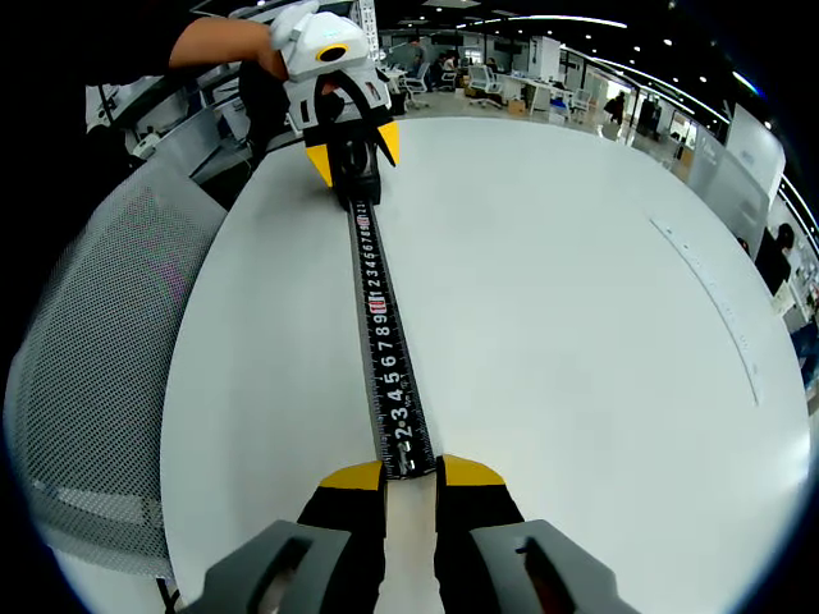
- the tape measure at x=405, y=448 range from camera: 11.5 centimetres
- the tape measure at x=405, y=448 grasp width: 2.4 centimetres
